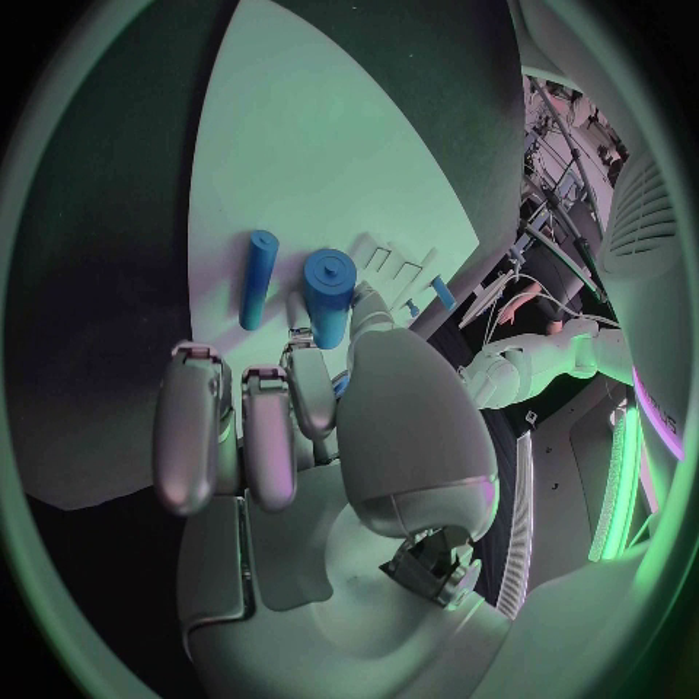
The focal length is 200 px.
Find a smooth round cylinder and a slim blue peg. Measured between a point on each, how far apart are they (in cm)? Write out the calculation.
Smooth round cylinder: at (328, 294), depth ≈ 10.8 cm
Slim blue peg: at (257, 278), depth ≈ 8.9 cm
Offset in the image plane ≈ 3.4 cm
Depth offset = 10.8 - 8.9 = 1.9 cm
Total distance = sqrt(offset in the image plane^2 + depth offset^2) = sqrt(3.4^2 + 1.9^2) = 3.9 cm
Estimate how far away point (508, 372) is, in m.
0.289
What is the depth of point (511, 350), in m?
0.314
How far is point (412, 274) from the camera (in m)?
0.176
